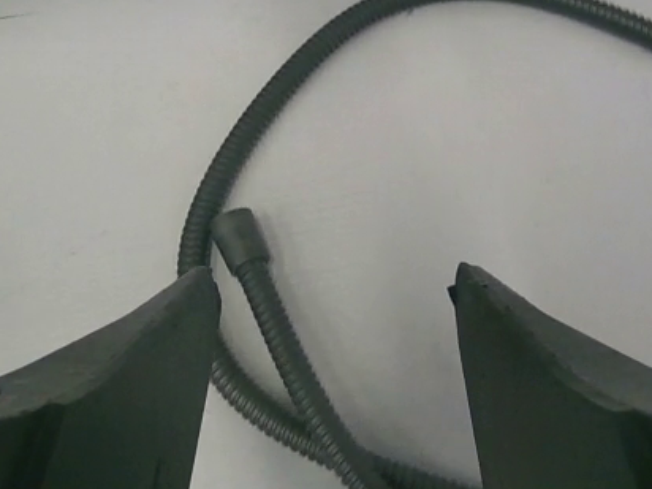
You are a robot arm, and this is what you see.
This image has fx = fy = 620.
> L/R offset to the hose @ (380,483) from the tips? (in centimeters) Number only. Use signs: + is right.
1.7
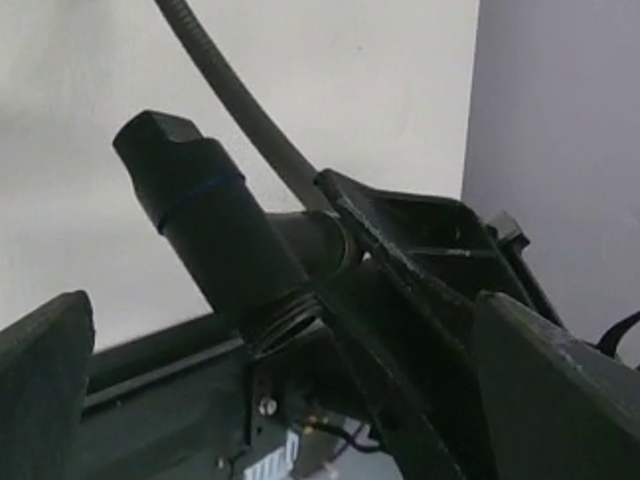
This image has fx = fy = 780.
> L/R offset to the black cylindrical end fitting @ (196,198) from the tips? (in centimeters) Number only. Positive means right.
-2.0
